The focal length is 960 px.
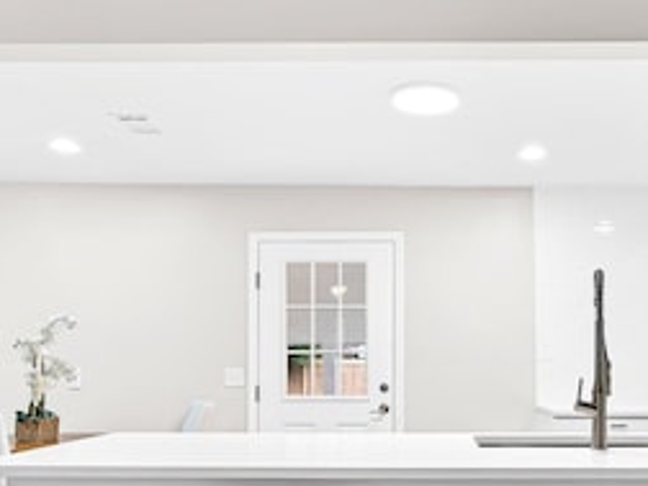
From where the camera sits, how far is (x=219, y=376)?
20.2 feet

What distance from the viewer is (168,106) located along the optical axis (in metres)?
4.54

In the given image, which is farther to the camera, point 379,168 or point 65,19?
point 379,168

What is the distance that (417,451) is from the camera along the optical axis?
2649 mm

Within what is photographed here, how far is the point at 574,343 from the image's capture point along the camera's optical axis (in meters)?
5.93

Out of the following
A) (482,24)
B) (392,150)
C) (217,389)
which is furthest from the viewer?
(217,389)

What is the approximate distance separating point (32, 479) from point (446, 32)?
158 centimetres

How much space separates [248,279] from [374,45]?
11.8 ft

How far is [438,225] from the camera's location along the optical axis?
20.1ft

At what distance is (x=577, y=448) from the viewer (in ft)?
9.33

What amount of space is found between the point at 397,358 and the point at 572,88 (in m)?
2.50

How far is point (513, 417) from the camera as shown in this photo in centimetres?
594

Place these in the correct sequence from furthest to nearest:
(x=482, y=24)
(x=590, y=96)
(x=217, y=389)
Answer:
(x=217, y=389) → (x=590, y=96) → (x=482, y=24)

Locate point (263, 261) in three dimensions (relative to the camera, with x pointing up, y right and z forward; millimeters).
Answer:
(-124, -368, 6194)

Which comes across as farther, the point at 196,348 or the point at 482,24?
the point at 196,348

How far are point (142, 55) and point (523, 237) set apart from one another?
3708 mm

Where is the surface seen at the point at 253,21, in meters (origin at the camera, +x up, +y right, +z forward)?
(0.59, -0.18, 2.74)

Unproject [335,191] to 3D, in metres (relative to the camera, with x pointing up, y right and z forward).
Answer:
(0.31, 0.09, 6.19)

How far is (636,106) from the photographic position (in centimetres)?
426

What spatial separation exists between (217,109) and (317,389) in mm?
2205

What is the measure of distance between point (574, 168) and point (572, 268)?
30.2 inches

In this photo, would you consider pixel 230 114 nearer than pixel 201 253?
Yes

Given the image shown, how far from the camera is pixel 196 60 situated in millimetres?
2860
